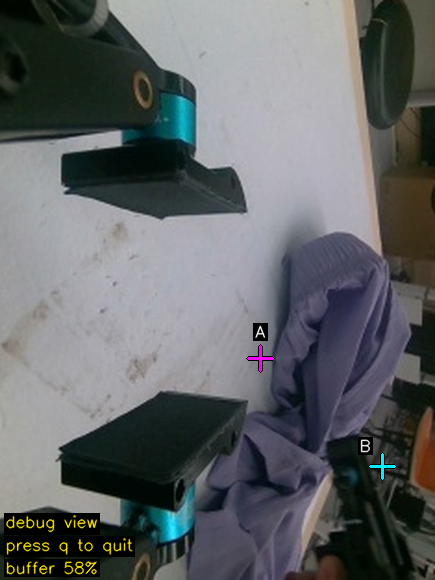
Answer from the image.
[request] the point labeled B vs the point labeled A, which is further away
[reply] The point labeled B sits farther back.
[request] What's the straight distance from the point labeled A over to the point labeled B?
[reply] Just about 386.0 cm.
